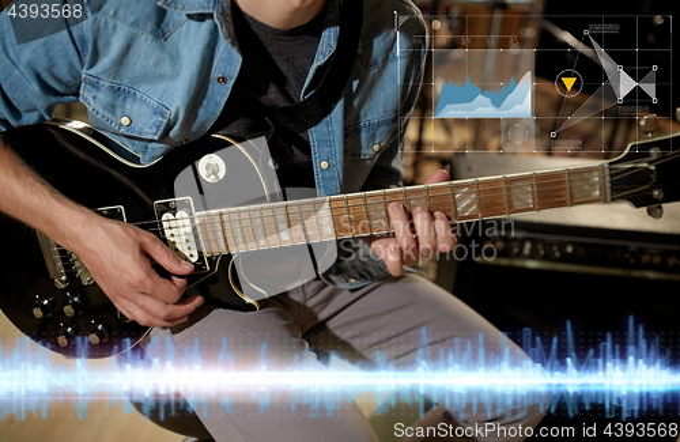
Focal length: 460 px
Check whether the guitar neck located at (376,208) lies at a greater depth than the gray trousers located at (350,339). Nope
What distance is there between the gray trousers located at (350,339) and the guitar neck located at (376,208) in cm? 18.6 cm
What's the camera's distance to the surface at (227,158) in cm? 48.4 cm
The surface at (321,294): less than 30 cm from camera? Nope
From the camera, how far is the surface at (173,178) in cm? 48.0 cm
